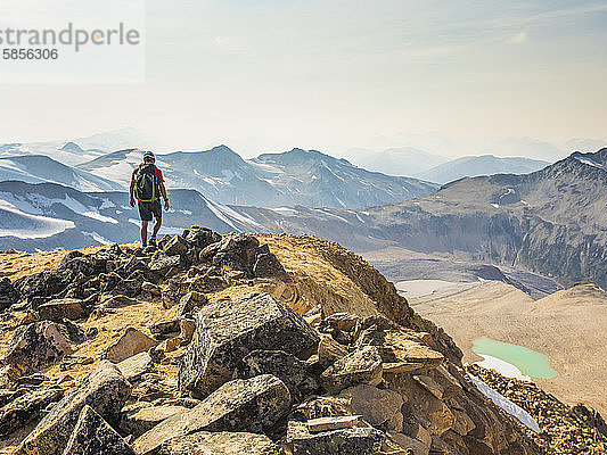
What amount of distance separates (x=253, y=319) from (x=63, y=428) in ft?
6.41

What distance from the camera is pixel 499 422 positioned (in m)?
9.05

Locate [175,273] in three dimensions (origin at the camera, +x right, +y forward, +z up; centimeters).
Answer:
(-281, 1065, -102)

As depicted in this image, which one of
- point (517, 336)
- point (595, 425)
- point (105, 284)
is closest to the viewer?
point (105, 284)

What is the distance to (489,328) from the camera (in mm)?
60797

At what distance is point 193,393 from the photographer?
4.79m

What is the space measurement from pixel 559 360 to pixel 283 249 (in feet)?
153

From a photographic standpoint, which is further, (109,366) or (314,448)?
(109,366)

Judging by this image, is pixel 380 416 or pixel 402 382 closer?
pixel 380 416

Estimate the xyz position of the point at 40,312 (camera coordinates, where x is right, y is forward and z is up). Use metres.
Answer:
(-4.55, 8.44, -1.47)

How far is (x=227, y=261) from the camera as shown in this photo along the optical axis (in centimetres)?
1051

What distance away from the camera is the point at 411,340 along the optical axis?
265 inches

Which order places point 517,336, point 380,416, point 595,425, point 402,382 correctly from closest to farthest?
1. point 380,416
2. point 402,382
3. point 595,425
4. point 517,336

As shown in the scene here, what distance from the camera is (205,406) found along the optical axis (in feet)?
13.9

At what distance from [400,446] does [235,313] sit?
7.14 ft

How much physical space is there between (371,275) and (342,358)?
11.2 metres

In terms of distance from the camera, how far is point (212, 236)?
12233 millimetres

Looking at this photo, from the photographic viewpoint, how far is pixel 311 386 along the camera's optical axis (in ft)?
15.8

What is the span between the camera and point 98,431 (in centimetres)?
370

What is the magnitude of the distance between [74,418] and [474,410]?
6.16 m

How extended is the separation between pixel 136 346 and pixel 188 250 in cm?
502

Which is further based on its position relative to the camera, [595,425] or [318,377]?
[595,425]

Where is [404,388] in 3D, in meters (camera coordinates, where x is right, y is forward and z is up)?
(1.28, 6.05, -2.04)
